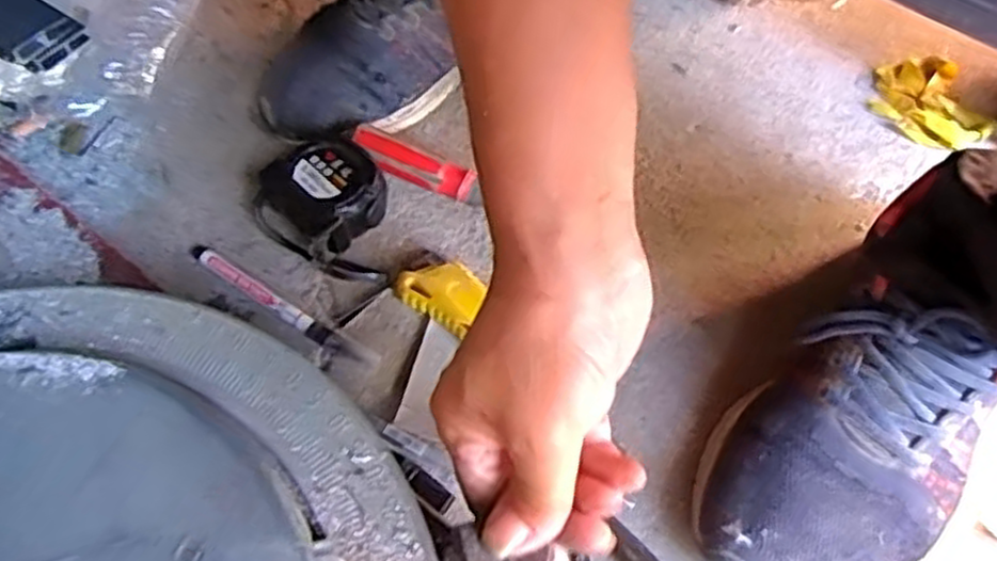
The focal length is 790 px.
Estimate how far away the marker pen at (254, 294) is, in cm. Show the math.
Opposite edges: (192, 247), (328, 339)
True size across the view ≈ 10.0 cm
Size in pixels = sqrt((328 - 192)^2 + (339 - 247)^2) = 164 px
Distance = focal length * true size / size in pixels = 790 * 10.0 / 164 = 48.2 cm
